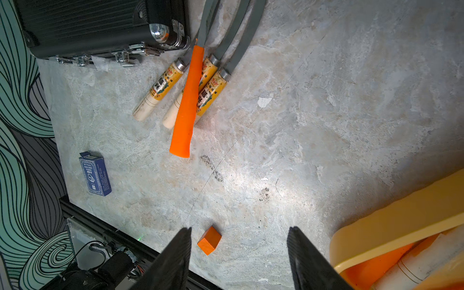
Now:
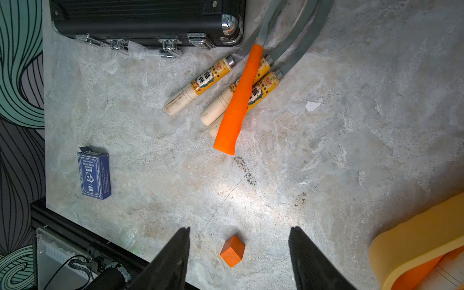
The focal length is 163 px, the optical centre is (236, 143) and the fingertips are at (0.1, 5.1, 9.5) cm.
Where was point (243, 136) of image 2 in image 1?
[205, 136]
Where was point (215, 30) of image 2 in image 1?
[150, 39]
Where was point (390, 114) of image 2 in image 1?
[344, 105]
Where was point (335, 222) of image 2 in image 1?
[298, 215]
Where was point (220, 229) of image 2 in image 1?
[199, 221]
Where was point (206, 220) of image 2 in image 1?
[187, 212]
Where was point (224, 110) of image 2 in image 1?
[177, 115]
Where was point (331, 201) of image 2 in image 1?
[293, 196]
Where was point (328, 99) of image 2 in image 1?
[278, 93]
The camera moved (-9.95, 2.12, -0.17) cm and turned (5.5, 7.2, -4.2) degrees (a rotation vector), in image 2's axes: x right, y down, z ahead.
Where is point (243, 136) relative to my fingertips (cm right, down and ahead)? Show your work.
Same point in image 1: (205, 136)
Lens distortion: small
Without the rotation = (205, 136) rotated by (-5.5, -7.2, 4.2) degrees = (183, 149)
Parallax in x = 183 - 243 = -60 px
Pixels from centre = 183 - 236 = -53 px
Depth = (focal length × move right - pixels from centre × move ahead) / parallax = (163 × (-9.95) - (-53) × (-0.17)) / (-60) = (-1621.85 - 9.01) / (-60) = -1630.86 / (-60) = 27.2 cm
Right of the camera = (x - centre x) × depth / focal length = (243 - 236) × 27.2 / 163 = 1.2 cm
Down from the camera = (y - centre y) × depth / focal length = (136 - 143) × 27.2 / 163 = -1.2 cm
From the fingertips = (right, down, depth) - fingertips = (1.2, -1.2, 27.2) - (0.1, 5.1, 9.5) = (1.1, -6.3, 17.7) cm
Between the fingers? no
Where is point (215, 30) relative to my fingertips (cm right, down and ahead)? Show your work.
Same point in image 1: (150, 39)
Lens distortion: small
Without the rotation = (150, 39) rotated by (-5.5, -7.2, 4.2) degrees = (136, 47)
Parallax in x = 136 - 215 = -79 px
Pixels from centre = 136 - 236 = -100 px
Depth = (focal length × move right - pixels from centre × move ahead) / parallax = (163 × (-9.95) - (-100) × (-0.17)) / (-79) = (-1621.85 - 17) / (-79) = -1638.85 / (-79) = 20.7 cm
Right of the camera ≈ -2.7 cm
Down from the camera ≈ -13.3 cm
From the fingertips = (right, down, depth) - fingertips = (-2.7, -13.3, 20.7) - (0.1, 5.1, 9.5) = (-2.8, -18.4, 11.2) cm
Between the fingers? no
